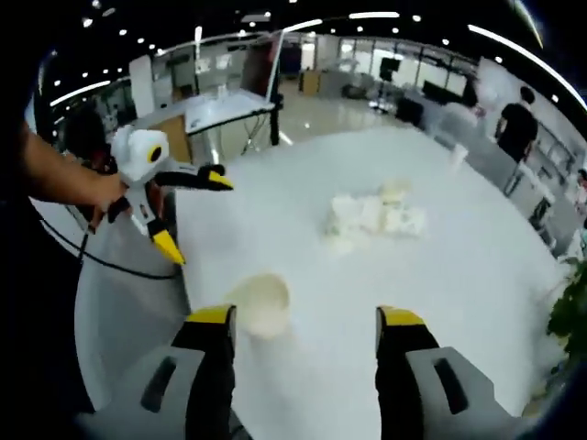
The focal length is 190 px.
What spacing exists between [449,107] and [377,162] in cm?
175.1

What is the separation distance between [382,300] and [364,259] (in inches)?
3.25

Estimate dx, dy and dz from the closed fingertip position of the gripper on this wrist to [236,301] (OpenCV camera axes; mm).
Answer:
(-85, 31, 63)

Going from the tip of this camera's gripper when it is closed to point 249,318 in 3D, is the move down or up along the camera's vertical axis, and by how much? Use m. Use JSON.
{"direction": "down", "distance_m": 0.044}

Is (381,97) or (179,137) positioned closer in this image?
(179,137)

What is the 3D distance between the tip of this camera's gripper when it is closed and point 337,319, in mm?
164

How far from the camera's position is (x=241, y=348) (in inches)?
8.75

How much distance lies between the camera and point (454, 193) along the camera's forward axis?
0.503 m

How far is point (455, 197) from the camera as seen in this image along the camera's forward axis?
19.22 inches

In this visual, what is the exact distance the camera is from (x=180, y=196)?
0.442 m

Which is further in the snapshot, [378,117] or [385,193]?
[378,117]

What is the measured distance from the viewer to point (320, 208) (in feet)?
1.381

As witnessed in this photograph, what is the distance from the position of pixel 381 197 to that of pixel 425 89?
493.7 cm

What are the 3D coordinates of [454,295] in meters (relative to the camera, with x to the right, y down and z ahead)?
(0.292, 0.143, 0.273)

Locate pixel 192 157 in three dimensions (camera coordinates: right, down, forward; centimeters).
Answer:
(-115.0, -66.8, 168.3)

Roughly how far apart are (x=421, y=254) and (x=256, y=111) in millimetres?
554

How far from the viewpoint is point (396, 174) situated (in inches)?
21.20

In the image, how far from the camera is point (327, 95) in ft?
13.623

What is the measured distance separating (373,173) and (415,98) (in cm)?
425.7

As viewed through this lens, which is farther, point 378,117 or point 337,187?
point 378,117

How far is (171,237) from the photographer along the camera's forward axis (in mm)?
193

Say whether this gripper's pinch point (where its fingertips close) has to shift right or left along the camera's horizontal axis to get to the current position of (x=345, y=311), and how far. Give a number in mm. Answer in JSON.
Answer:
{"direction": "right", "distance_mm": 51}

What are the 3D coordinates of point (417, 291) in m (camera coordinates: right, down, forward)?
(0.202, 0.123, 0.287)

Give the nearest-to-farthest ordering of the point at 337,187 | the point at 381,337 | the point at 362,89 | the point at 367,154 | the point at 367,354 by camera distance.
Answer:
the point at 381,337 < the point at 367,354 < the point at 337,187 < the point at 367,154 < the point at 362,89

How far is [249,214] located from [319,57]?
208.39 inches

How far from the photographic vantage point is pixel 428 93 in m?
3.099

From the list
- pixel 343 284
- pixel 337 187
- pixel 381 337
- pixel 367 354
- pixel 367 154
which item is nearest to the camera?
pixel 381 337
